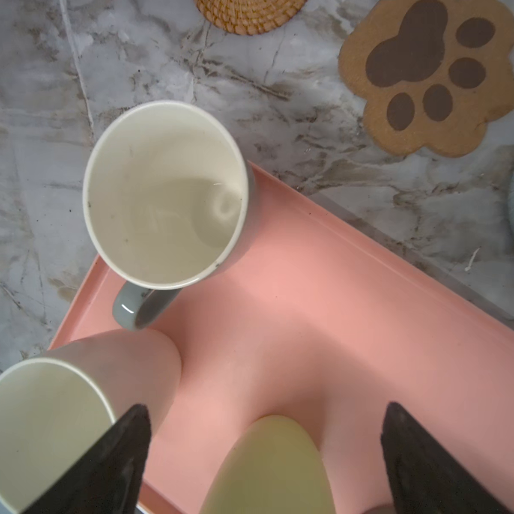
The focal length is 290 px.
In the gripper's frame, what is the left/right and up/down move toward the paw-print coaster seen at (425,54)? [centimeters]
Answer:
right 11.8 cm, up 11.5 cm
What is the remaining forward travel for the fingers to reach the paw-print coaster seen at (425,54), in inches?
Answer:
7.3 in
